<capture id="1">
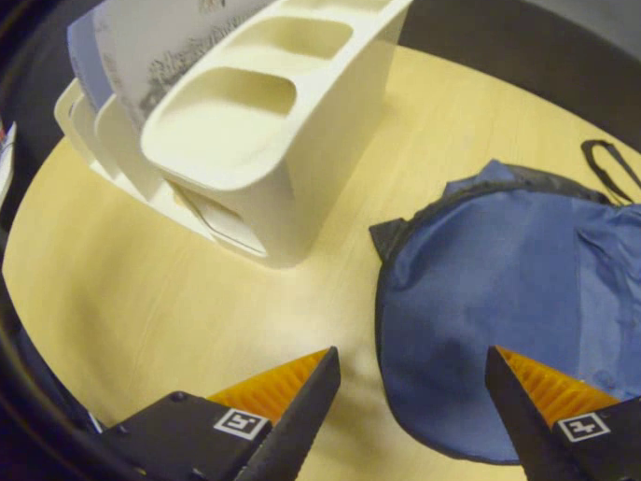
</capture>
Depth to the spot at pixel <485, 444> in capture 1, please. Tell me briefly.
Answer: About 176mm from the camera.
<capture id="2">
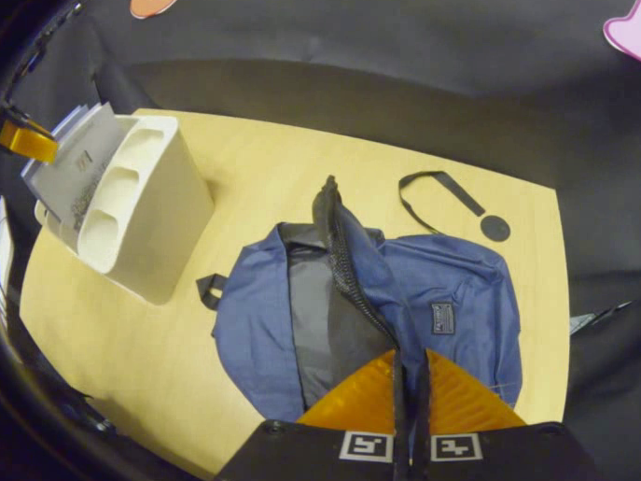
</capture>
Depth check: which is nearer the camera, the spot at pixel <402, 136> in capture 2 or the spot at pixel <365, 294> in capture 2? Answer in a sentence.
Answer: The spot at pixel <365, 294> in capture 2 sits closer.
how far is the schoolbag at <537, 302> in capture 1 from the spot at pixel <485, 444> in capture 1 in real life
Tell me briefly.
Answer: Close to 159mm.
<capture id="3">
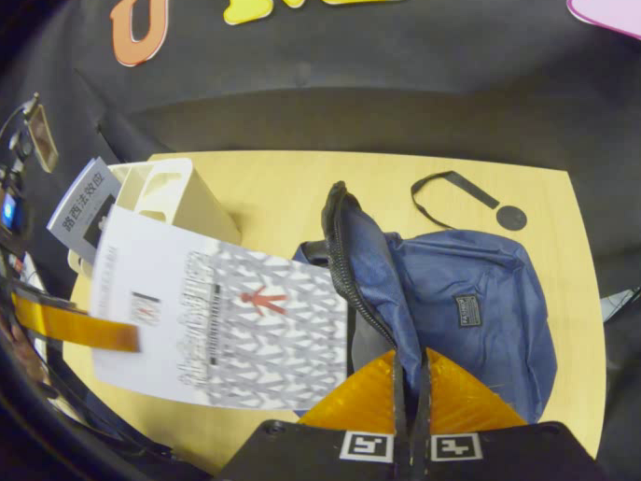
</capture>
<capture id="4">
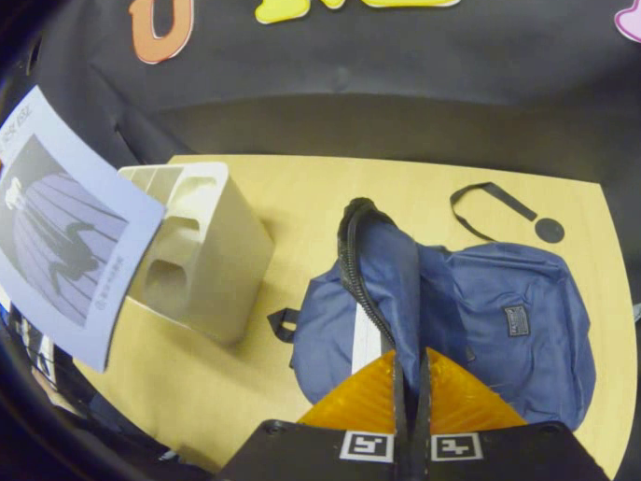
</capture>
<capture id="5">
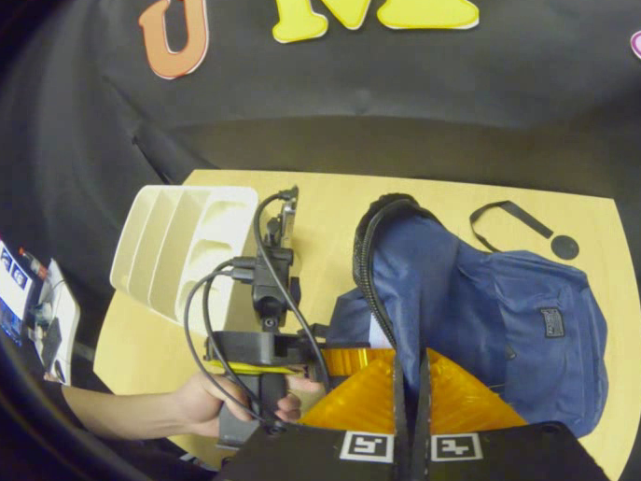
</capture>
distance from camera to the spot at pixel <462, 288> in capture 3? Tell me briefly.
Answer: 359mm or so.
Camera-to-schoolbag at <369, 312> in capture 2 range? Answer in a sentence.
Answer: It's roughly 143mm from the lens.
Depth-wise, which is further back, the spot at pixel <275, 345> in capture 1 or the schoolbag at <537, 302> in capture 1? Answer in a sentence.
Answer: The spot at pixel <275, 345> in capture 1 is the farther one.
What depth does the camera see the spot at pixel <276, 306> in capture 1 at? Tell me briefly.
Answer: Somewhere near 295mm.
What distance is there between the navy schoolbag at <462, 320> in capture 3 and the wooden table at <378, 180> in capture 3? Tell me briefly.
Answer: Close to 352mm.
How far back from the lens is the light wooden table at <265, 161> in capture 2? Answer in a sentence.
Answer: The light wooden table at <265, 161> in capture 2 sits about 598mm away.
